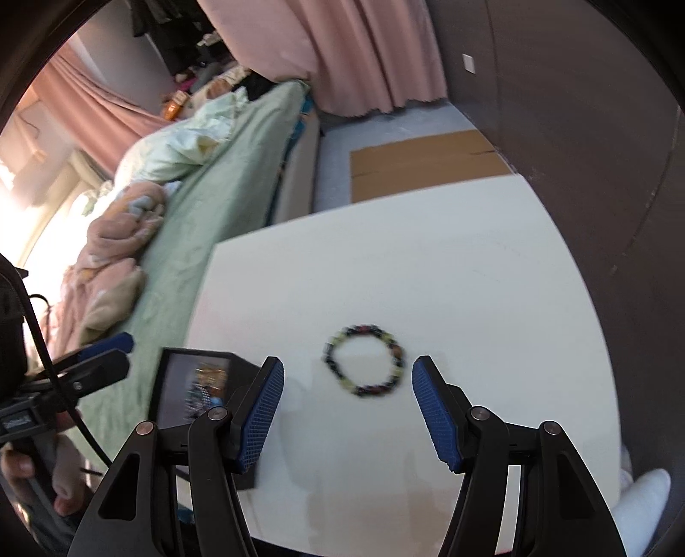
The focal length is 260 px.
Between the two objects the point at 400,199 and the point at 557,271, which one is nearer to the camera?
the point at 557,271

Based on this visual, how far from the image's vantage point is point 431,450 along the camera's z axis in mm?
157

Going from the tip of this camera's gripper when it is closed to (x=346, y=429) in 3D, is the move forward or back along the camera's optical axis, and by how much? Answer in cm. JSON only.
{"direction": "forward", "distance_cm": 5.7}

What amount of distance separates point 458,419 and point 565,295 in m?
0.185

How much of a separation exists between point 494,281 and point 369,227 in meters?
0.143

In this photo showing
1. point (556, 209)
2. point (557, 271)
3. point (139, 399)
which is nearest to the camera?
point (557, 271)

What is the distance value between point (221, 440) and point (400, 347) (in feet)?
0.529

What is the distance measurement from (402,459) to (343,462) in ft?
0.147

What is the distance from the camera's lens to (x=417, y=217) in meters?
0.266

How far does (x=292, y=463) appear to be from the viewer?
182 millimetres

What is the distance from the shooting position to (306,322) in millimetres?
246

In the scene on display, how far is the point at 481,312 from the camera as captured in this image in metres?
0.195

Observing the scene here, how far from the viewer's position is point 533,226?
21.1 cm

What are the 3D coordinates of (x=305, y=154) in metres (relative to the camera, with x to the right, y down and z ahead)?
(-0.164, -0.565, 0.949)

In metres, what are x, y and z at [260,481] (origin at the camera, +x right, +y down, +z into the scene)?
(-0.075, 0.162, 0.178)

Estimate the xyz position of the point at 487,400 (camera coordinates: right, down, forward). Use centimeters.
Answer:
(10.2, 7.7, 16.1)

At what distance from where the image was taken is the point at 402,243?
0.255m

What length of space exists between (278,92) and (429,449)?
1.289 m

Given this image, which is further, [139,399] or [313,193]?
[313,193]

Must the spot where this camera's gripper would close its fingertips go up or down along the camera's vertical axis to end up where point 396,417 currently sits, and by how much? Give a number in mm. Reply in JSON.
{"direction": "down", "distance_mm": 55}

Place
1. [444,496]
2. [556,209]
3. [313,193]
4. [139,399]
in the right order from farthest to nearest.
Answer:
[313,193] → [556,209] → [139,399] → [444,496]

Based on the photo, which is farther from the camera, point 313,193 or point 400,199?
point 313,193

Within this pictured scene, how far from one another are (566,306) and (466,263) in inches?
4.02

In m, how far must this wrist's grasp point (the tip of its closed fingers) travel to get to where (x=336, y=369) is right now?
0.088

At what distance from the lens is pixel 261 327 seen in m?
0.261

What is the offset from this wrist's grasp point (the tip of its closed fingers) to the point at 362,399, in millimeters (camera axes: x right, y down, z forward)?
(12, 45, 65)

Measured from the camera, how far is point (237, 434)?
0.218 ft
